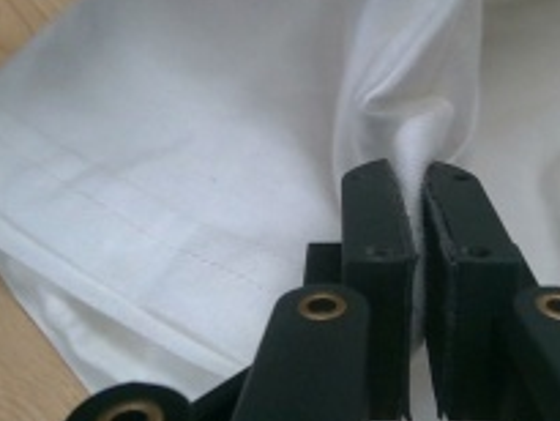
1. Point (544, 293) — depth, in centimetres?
~6.8 cm
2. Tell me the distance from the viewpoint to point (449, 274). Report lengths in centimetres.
~7.3 cm
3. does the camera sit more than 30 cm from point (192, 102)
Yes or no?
no
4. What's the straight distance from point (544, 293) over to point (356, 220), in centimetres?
~2.7 cm
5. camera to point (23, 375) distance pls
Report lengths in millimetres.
~150 mm
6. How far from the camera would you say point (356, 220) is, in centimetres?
~8.4 cm
